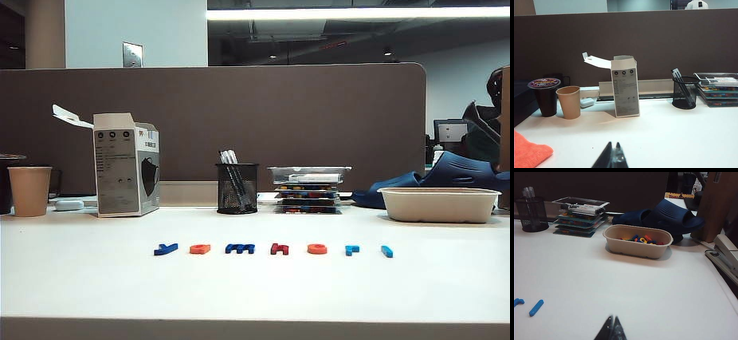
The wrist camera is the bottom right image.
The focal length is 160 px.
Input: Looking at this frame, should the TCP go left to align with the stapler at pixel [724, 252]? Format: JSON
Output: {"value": false}
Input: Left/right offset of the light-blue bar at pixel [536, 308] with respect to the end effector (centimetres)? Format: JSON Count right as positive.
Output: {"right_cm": -14.5}
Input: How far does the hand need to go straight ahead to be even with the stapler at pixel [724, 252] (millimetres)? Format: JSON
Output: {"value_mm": 288}
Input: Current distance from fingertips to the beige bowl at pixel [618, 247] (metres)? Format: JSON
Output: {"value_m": 0.334}
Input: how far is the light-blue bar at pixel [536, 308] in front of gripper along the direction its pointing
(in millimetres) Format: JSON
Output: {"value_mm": 115}
